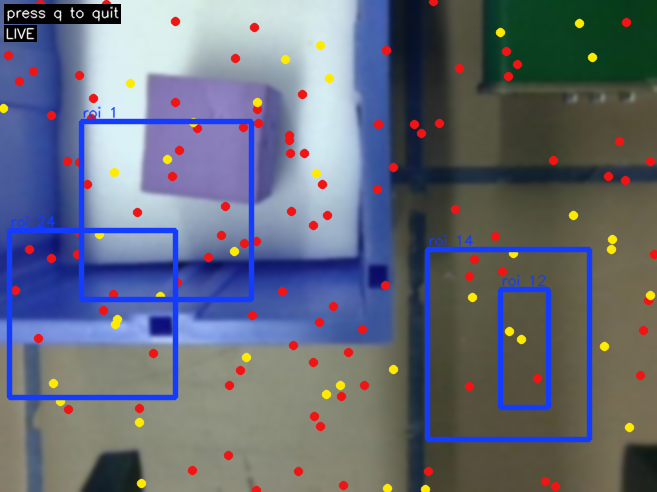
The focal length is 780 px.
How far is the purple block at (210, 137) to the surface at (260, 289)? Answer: 8 centimeters.
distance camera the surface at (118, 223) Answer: 43 centimeters.
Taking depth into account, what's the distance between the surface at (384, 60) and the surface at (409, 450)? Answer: 26 centimeters.
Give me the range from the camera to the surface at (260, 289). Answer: 39 centimeters.
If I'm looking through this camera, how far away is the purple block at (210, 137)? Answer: 39 centimeters.
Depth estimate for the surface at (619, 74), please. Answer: 38 centimeters.
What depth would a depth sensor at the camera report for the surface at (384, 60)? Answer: 34 centimeters.
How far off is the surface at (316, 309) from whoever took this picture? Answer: 35 centimeters.
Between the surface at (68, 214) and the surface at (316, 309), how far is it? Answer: 17 centimeters.
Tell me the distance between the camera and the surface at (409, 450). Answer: 49 centimeters.
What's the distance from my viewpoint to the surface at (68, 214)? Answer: 43 centimeters.
